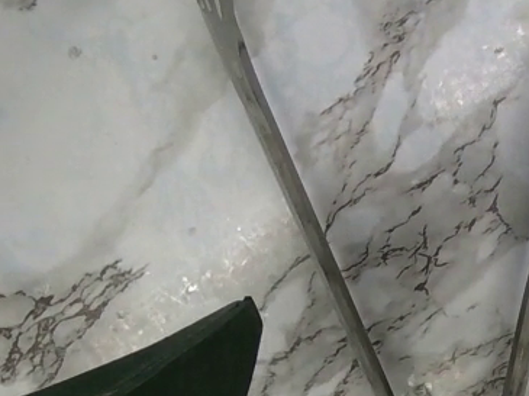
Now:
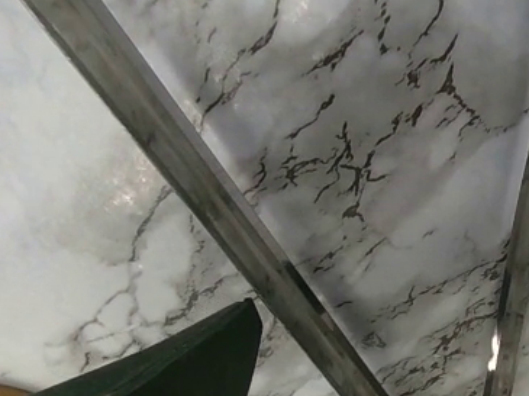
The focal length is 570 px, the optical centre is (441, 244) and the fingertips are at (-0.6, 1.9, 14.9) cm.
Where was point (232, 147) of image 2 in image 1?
[349, 234]
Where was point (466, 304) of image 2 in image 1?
[493, 366]
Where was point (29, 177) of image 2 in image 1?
[210, 243]
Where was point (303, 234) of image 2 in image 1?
[385, 300]
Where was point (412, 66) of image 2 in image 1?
[472, 193]
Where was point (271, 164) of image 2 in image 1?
[373, 248]
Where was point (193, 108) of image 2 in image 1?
[329, 207]
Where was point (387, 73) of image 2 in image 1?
[456, 196]
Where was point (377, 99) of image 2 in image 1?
[448, 212]
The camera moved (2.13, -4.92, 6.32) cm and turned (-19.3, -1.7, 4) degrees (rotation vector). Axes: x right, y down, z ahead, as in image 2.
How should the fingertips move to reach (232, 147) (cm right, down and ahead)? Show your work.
Match in image 1: (349, 234)
Lens distortion: small
Without the rotation = (349, 234) rotated by (19.3, 1.7, -4) degrees = (354, 40)
Parallax in x = 354 - 232 = 122 px
Pixels from centre = 354 - 441 = -87 px
Depth = (focal length * move right - pixels from centre * move ahead) / parallax = (570 * 2.13 - (-87) * 6.32) / 122 = (1214.1 - (-549.84)) / 122 = 1763.94 / 122 = 14.5 cm
Right of the camera = (x - centre x) * depth / focal length = (232 - 441) * 14.5 / 570 = -5.3 cm
Down from the camera = (y - centre y) * depth / focal length = (147 - 244) * 14.5 / 570 = -2.5 cm
Offset = (right, down, depth) - fingertips = (-5.3, -2.5, 14.5) - (-0.6, 1.9, 14.9) = (-4.7, -4.4, -0.4) cm
Is that point where the fingertips would close? no
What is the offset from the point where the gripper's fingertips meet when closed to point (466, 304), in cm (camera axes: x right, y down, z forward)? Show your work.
Match in image 1: (493, 366)
Lens distortion: small
Without the rotation = (493, 366) rotated by (19.3, 1.7, -4) degrees = (511, 168)
Parallax in y = 168 - 304 = -136 px
Pixels from centre = 168 - 244 = -76 px
Depth = (focal length * move down - pixels from centre * move ahead) / parallax = (570 * (-4.92) - (-76) * 6.32) / (-136) = (-2804.4 - (-480.32)) / (-136) = -2324.08 / (-136) = 17.1 cm
Right of the camera = (x - centre x) * depth / focal length = (466 - 441) * 17.1 / 570 = 0.8 cm
Down from the camera = (y - centre y) * depth / focal length = (304 - 244) * 17.1 / 570 = 1.8 cm
Offset = (right, down, depth) - fingertips = (0.8, 1.8, 17.1) - (-0.6, 1.9, 14.9) = (1.4, -0.1, 2.2) cm
Is that point where the fingertips would close? maybe
